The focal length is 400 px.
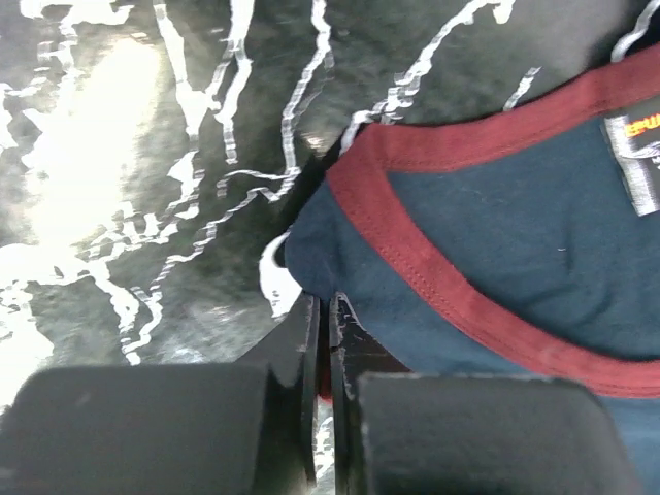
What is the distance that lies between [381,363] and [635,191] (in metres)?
0.134

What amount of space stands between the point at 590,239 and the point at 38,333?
0.676 feet

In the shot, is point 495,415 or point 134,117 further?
point 134,117

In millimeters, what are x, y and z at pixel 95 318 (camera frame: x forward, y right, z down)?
(137, -81, 23)

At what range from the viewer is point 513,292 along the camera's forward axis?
0.162 m

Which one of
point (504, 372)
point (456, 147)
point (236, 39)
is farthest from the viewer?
point (504, 372)

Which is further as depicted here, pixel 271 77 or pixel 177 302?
pixel 177 302

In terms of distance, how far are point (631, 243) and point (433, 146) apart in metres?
0.094

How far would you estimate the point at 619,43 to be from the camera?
0.458 feet

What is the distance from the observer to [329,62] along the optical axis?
4.77 inches

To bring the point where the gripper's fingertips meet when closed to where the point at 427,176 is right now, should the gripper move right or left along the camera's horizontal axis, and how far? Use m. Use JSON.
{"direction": "right", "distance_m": 0.036}

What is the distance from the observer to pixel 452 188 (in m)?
0.146

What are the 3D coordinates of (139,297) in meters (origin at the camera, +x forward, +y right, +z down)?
(0.137, -0.066, 0.016)

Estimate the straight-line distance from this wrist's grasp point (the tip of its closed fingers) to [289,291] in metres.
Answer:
0.014

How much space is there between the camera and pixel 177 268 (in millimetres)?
136

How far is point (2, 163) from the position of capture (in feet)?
0.368

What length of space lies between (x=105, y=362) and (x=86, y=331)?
0.014m

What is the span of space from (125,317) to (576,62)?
0.181 meters

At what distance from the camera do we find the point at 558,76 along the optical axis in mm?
140

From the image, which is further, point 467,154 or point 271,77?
point 467,154

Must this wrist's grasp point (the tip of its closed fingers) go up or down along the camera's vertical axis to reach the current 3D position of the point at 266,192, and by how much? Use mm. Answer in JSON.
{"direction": "up", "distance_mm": 39}

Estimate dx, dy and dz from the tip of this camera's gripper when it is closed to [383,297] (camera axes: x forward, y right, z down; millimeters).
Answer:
(0, 21, -2)

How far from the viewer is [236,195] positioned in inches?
5.15

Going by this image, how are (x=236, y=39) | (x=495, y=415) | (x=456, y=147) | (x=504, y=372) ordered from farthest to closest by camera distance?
(x=504, y=372) > (x=456, y=147) > (x=236, y=39) > (x=495, y=415)

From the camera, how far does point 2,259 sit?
12.2 centimetres

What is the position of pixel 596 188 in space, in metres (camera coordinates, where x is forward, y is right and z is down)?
(0.153, 0.102, -0.024)

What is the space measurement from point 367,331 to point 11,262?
0.366 ft
